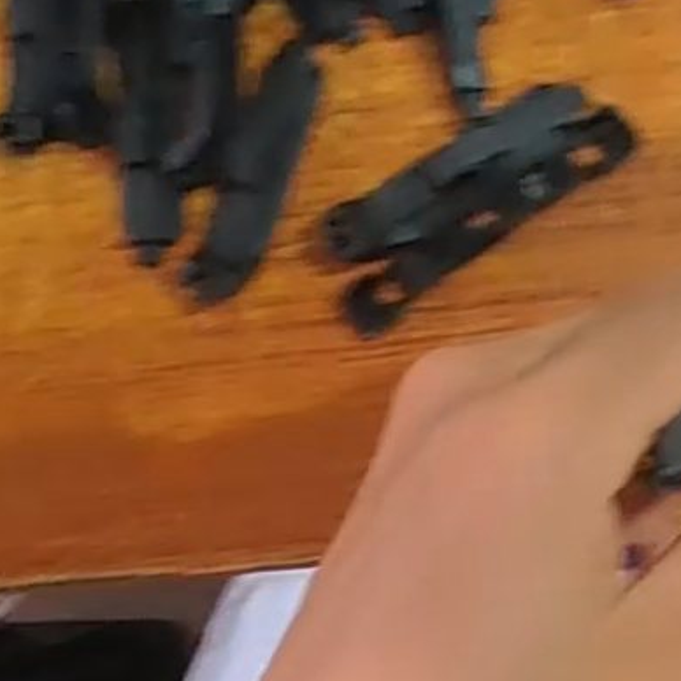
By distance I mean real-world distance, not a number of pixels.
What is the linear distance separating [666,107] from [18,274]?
0.184 m

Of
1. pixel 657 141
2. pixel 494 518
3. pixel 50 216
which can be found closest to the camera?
pixel 494 518

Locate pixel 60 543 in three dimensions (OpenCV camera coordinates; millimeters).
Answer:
(-76, 55, 277)

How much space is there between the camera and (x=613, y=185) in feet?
0.853

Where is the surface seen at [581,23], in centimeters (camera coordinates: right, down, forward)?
(6.4, -8.5, 26.7)

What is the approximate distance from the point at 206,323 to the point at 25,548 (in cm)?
7.8

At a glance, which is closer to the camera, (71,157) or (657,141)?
(657,141)

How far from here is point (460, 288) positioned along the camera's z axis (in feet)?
0.865

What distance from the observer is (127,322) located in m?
0.283

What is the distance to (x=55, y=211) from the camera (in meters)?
0.292

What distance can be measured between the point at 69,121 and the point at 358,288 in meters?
0.091

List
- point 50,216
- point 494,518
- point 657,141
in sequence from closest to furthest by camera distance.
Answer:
point 494,518, point 657,141, point 50,216

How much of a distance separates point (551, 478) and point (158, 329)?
16.3 centimetres

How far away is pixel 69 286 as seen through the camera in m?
0.288

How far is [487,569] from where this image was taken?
14.2cm

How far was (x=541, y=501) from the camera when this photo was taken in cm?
14.0

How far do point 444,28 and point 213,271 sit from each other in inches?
3.42

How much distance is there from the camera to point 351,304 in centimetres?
26.6

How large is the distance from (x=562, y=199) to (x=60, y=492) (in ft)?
0.514

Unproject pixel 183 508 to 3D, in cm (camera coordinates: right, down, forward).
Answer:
(-4.2, 4.5, 27.3)

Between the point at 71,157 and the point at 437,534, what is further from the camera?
the point at 71,157

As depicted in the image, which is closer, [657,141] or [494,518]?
[494,518]

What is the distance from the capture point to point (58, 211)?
291mm
